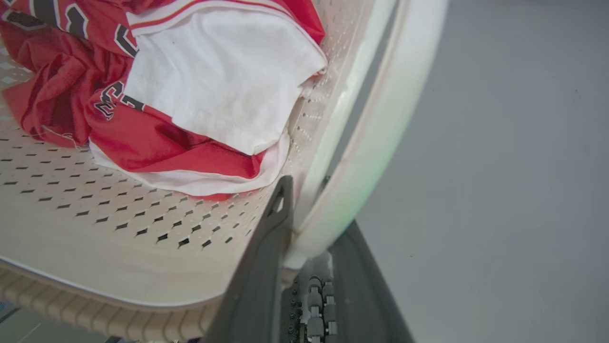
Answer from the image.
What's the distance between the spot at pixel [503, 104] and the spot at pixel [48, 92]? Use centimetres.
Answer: 59.4
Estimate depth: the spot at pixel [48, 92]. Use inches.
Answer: 7.7
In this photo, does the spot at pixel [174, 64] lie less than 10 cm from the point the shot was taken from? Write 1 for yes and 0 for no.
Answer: 0
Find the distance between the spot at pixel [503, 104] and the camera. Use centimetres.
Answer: 38.5
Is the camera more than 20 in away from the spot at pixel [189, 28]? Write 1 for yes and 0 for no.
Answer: 0
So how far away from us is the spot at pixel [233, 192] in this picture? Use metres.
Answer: 0.201
